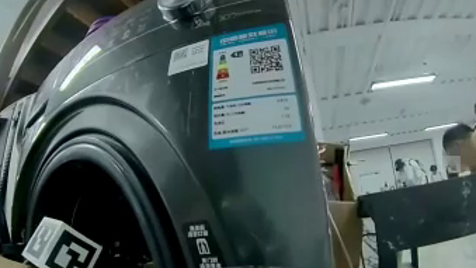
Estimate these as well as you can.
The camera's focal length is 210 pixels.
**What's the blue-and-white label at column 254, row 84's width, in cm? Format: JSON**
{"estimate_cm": 6.6}

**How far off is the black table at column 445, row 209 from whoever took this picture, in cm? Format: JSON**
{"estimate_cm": 41.0}

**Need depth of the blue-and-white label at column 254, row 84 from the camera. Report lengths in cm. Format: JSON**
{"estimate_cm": 15.5}

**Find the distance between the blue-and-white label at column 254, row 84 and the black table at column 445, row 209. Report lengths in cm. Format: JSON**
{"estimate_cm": 55.7}

